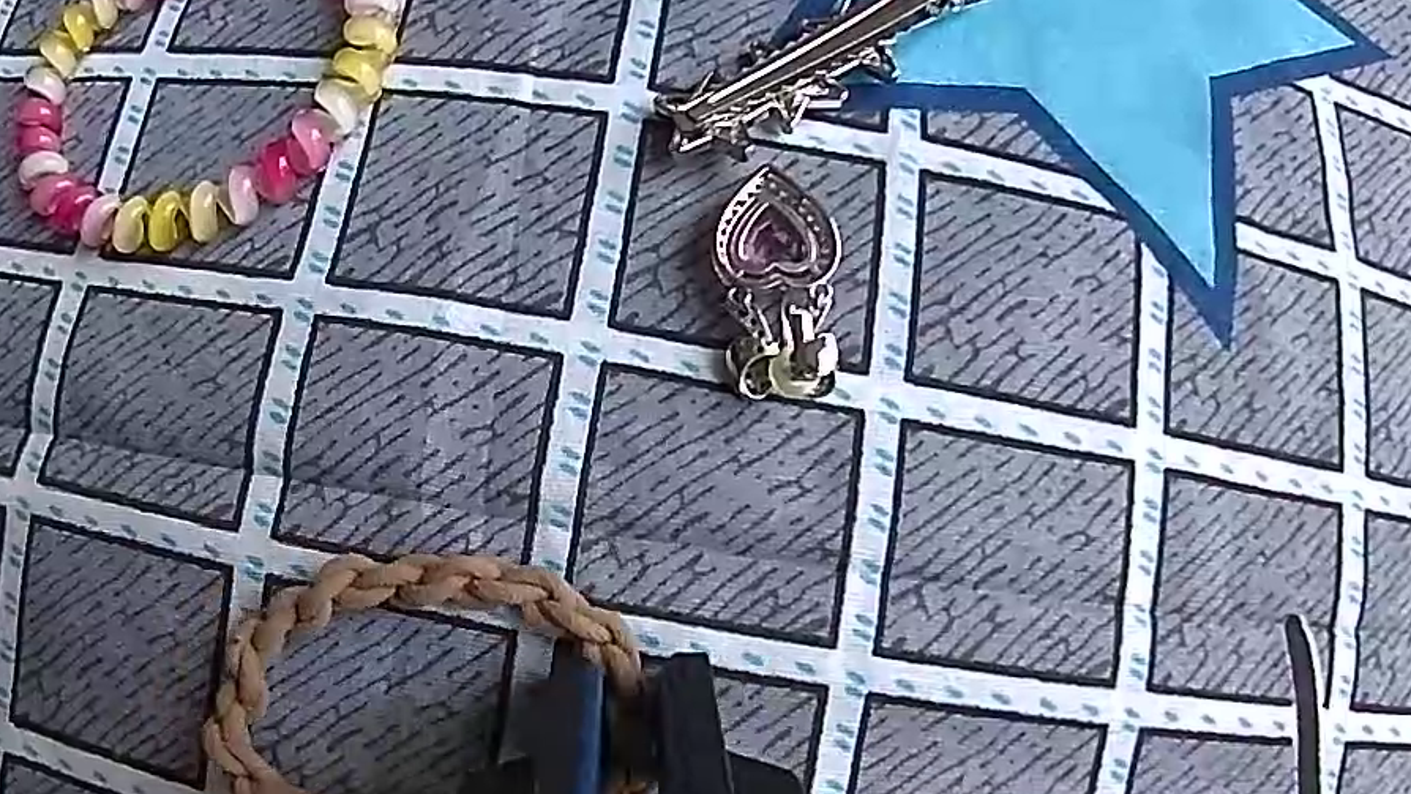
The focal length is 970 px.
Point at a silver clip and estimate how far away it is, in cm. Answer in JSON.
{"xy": [772, 232], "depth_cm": 14.4}
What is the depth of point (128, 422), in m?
0.143
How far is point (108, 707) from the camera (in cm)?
13.6
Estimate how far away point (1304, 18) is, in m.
0.150
